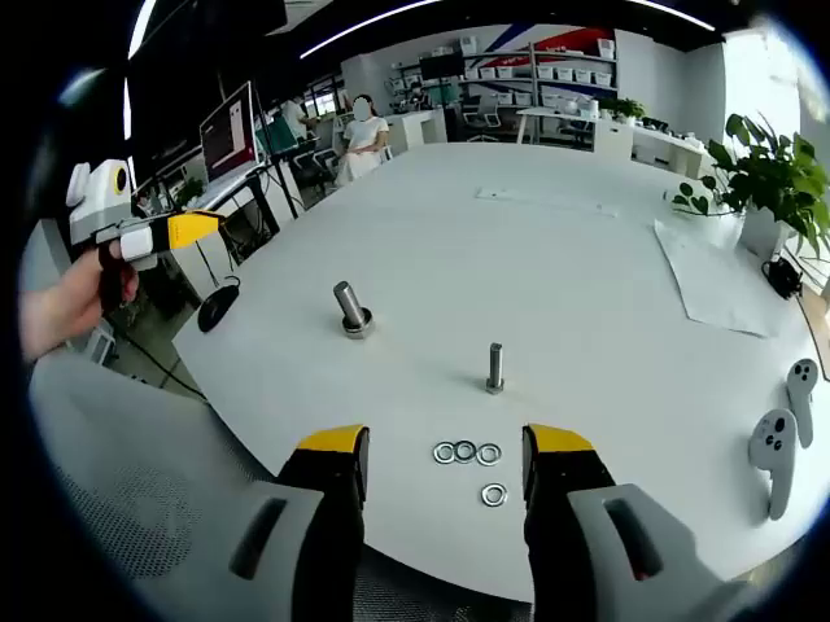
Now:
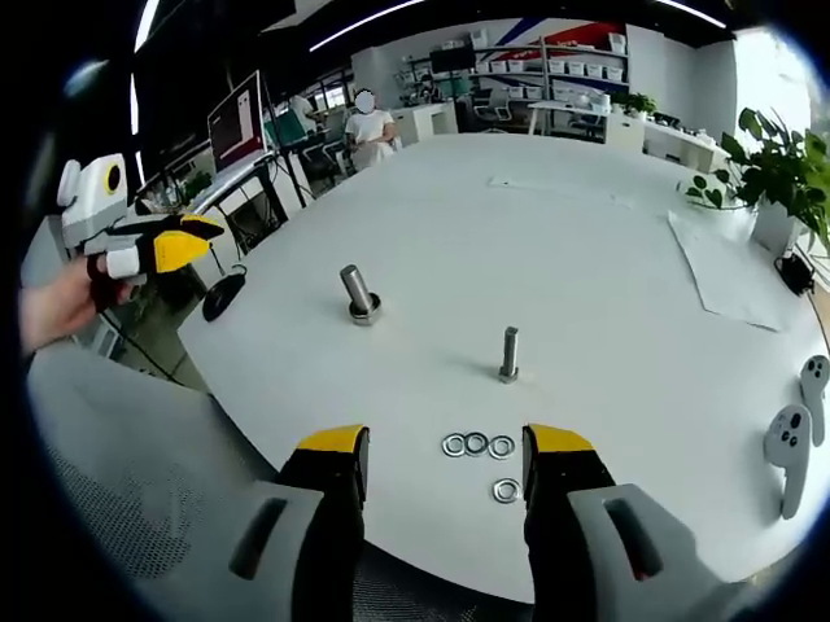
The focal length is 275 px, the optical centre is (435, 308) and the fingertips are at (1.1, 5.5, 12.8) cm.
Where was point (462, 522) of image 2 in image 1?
[453, 525]
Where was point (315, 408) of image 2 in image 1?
[311, 416]
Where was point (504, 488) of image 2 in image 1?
[491, 493]
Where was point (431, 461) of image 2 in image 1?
[423, 468]
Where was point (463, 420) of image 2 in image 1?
[452, 429]
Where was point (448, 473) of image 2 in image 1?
[439, 479]
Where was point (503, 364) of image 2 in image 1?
[490, 376]
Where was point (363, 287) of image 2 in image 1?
[355, 302]
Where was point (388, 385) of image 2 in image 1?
[381, 396]
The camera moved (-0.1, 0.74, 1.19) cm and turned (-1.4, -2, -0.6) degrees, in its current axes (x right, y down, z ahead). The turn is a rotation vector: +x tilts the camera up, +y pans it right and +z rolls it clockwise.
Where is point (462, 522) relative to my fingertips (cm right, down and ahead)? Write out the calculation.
Same point in image 1: (453, 525)
Lens distortion: too large to triangulate
Depth by eye: about 14.5 cm
Right of the camera: about 1.9 cm
Down from the camera: about 14.7 cm
From the fingertips = (right, down, depth) - fingertips = (1.9, 14.7, 14.5) - (1.1, 5.5, 12.8) = (0.8, 9.2, 1.7) cm
If I closed now, would that point be between the fingertips? no
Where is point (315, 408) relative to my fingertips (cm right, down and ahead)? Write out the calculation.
Same point in image 1: (311, 416)
Lens distortion: too large to triangulate
Depth by eye: about 22.8 cm
Right of the camera: about -11.2 cm
Down from the camera: about 9.5 cm
From the fingertips = (right, down, depth) - fingertips = (-11.2, 9.5, 22.8) - (1.1, 5.5, 12.8) = (-12.3, 4.0, 10.0) cm
If I closed now, would that point be between the fingertips? no
